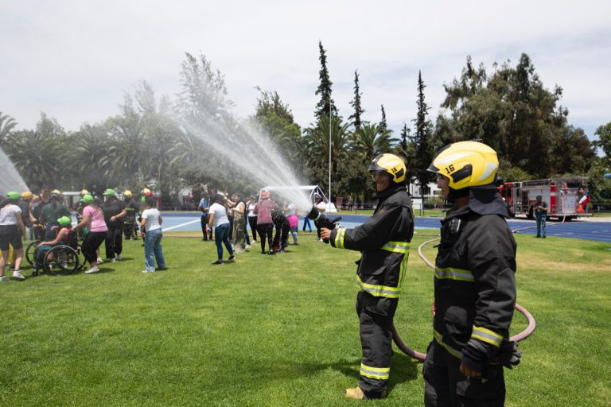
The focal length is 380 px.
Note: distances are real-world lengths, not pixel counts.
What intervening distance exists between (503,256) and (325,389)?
2.75 meters

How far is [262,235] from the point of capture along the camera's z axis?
13.9m

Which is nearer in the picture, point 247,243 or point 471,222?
point 471,222

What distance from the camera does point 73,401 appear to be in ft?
13.1

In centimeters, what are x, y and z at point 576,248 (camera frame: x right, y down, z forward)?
(1045, 173, 1482)

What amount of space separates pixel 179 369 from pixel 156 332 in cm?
145

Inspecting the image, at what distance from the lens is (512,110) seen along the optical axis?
4491cm

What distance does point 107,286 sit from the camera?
355 inches

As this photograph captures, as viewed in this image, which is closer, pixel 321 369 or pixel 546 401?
pixel 546 401

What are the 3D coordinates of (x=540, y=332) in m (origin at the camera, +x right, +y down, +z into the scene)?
(3.58, 1.97, 5.84)

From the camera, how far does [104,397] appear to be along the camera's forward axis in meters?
4.06

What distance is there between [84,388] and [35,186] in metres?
65.8

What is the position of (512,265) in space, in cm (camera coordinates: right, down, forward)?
(128, 39, 237)

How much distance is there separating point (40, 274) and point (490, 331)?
38.2 feet

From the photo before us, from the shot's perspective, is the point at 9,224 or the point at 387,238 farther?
the point at 9,224

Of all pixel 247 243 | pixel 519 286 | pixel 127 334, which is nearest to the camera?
pixel 127 334

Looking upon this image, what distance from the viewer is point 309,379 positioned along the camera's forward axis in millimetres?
4457

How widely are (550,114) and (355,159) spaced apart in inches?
981

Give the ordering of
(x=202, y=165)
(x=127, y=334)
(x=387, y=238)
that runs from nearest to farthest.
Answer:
(x=387, y=238) < (x=127, y=334) < (x=202, y=165)

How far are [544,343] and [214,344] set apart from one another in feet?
15.3

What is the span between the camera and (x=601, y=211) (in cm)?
4078

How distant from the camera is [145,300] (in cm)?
775

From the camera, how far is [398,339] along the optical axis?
439 cm
